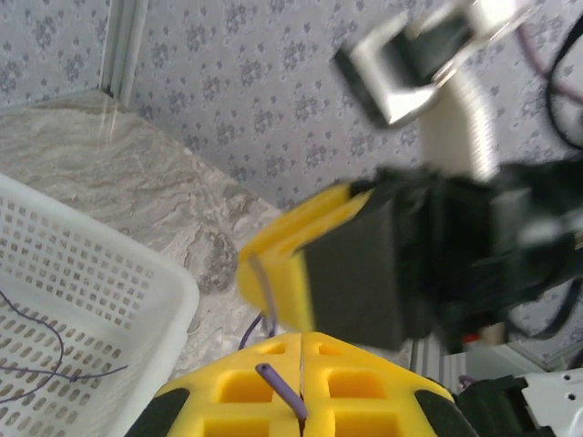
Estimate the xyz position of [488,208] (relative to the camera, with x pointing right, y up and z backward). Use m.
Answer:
(0.062, 0.003, -0.115)

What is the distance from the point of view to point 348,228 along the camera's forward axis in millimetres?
126

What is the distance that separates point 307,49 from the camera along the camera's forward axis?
0.572 metres

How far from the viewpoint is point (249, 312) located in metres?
0.463

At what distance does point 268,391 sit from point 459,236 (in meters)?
0.091

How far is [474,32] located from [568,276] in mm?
105

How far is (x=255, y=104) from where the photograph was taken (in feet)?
2.117

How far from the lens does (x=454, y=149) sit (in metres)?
0.144

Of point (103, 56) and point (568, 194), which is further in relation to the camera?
point (103, 56)

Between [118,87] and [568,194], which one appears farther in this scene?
[118,87]

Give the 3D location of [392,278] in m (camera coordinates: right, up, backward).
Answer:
(0.035, -0.022, -0.131)

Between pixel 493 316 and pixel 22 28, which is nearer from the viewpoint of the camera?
pixel 493 316

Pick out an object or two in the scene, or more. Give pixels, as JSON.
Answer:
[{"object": "purple cable", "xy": [273, 378]}]

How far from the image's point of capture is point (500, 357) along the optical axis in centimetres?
64.8

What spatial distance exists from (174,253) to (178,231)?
1.63 inches

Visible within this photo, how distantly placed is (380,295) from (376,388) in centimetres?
6.5

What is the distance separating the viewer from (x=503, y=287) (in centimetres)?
12.1

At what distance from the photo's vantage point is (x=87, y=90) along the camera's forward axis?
2.125ft
